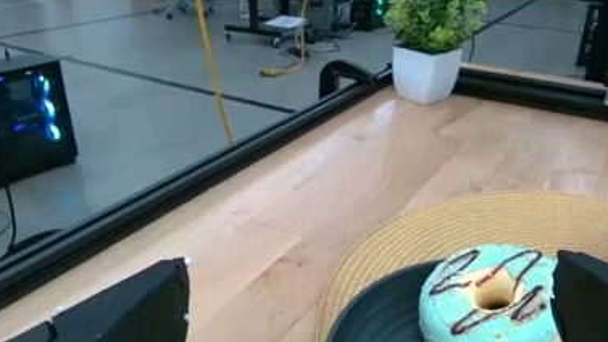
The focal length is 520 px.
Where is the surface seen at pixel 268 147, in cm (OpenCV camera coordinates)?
(-3.6, -2.4, 54.2)

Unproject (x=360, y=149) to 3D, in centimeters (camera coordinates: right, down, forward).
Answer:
(6.0, -2.3, 55.2)

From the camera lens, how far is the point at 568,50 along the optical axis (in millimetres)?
3912

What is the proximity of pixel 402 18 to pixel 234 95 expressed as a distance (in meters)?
2.929

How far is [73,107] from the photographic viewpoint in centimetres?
328.9

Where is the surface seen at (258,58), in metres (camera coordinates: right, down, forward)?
(-0.374, -0.933, 4.380)

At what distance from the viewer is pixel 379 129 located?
23.62 inches

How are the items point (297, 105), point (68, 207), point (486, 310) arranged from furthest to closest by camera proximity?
point (297, 105)
point (68, 207)
point (486, 310)

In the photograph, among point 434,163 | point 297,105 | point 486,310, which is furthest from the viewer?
point 297,105

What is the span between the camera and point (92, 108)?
10.703 ft

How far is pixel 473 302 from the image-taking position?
0.893 feet

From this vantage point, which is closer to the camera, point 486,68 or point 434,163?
point 434,163

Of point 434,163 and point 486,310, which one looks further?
point 434,163

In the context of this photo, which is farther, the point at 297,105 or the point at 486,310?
the point at 297,105

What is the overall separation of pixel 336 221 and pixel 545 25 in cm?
506.4

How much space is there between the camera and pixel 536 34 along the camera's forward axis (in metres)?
4.387

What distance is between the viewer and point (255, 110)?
3.284 meters

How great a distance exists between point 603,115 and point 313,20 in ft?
15.356

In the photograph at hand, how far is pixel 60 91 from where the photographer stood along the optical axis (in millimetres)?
2523

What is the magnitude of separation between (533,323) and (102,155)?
8.701ft

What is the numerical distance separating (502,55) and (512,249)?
12.567 feet

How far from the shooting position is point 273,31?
5.035 m

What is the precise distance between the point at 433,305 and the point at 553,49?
13.954 feet
